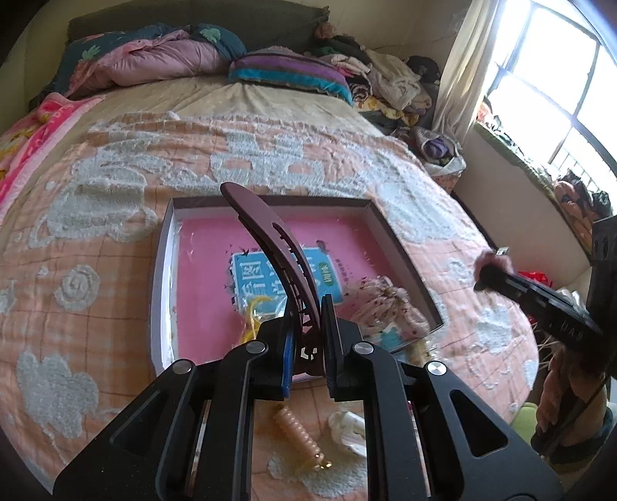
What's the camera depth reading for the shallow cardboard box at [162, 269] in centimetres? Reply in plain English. Close to 21.1 cm.
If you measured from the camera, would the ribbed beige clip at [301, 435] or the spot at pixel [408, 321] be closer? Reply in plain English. That would be the ribbed beige clip at [301, 435].
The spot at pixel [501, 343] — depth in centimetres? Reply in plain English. Depth: 29.5 cm.
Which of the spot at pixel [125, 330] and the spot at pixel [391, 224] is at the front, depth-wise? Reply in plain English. Going with the spot at pixel [125, 330].
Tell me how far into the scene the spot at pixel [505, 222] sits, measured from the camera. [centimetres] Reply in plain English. Somewhere near 123.6 cm.
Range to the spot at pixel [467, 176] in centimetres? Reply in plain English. 145.1 cm, roughly.
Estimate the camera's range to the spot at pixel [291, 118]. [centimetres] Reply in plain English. Approximately 64.1 cm.
